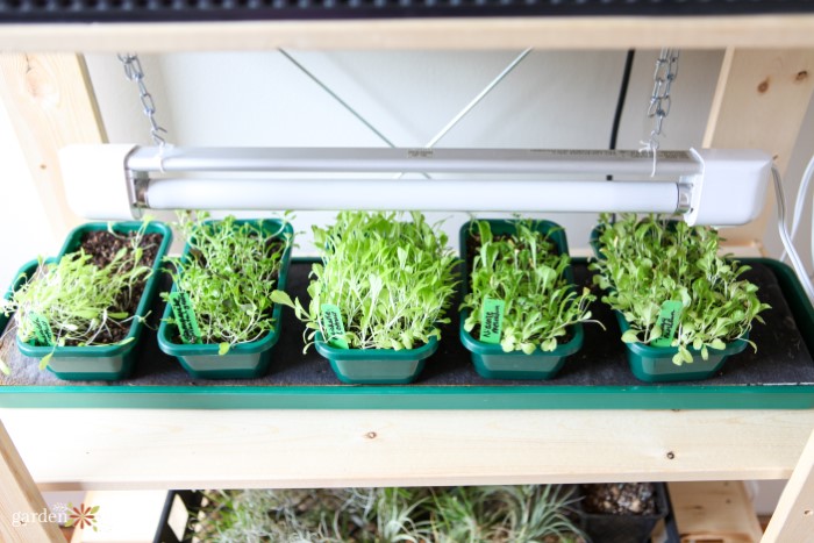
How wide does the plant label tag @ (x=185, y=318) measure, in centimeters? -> 1.8 cm
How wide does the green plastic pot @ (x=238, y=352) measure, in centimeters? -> 10.7 cm
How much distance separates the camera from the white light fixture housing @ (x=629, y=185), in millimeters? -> 879 mm
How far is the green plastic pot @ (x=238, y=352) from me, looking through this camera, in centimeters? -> 95.6 cm
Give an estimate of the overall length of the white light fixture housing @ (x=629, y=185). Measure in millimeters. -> 568 mm
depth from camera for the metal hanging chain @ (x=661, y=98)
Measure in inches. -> 35.5 in
